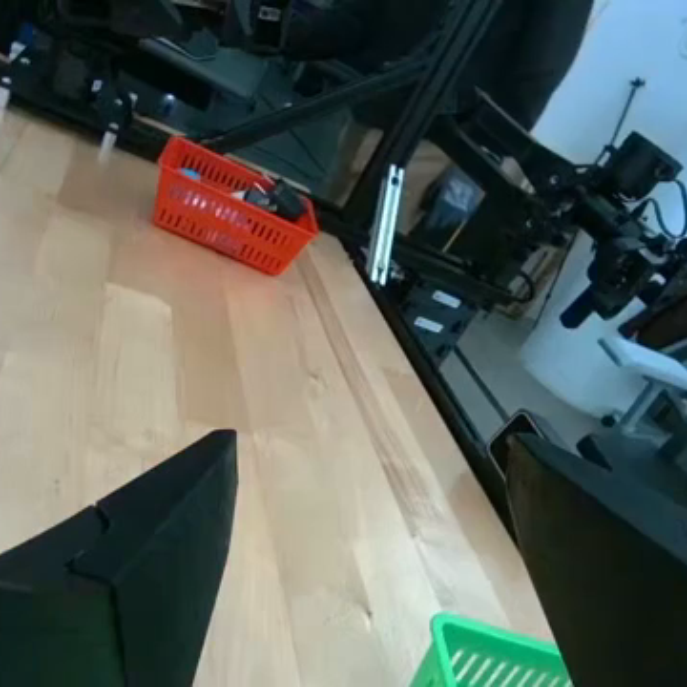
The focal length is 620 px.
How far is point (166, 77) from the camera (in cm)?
100.6
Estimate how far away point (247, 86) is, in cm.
106.0
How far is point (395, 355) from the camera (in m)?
0.603
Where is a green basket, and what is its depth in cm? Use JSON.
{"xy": [483, 657], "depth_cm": 24.4}
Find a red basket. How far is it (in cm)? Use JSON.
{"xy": [212, 218], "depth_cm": 56.5}
